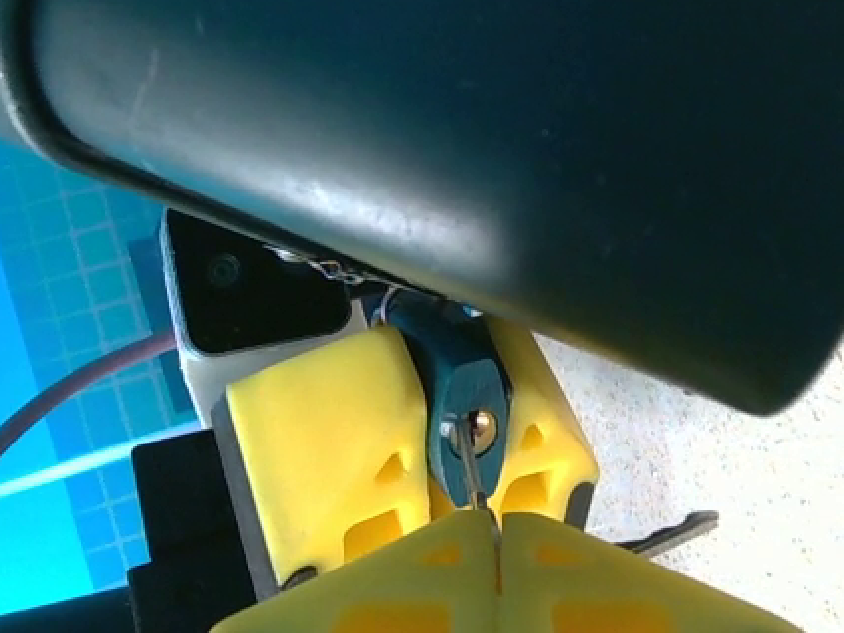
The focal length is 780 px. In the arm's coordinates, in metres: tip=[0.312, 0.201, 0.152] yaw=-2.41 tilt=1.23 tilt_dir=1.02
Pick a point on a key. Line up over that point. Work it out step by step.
Key: at (473, 479)
Going straight down, the gripper lands: right of the image
Offset right in the image ≈ -0.021 m
Offset up in the image ≈ -0.017 m
Image right, in the arm's axes = (cos(yaw), sin(yaw)) = (cos(-2.41), sin(-2.41)) = (-0.744, -0.668)
Image up, in the arm's axes = (-sin(yaw), cos(yaw)) = (0.668, -0.744)
Move = offset right × image right + offset up × image up = -0.021 × (-0.744, -0.668) + (-0.017) × (0.668, -0.744) = (0.004, 0.027) m
Goal = tip + move = (0.312, 0.201) + (0.004, 0.027) = (0.316, 0.228) m
Distance to move = √(0.004² + 0.027²) = 0.027 m
Lined up to begin with (within 0.02 m)? 0.027 ≥ 0.02, so no
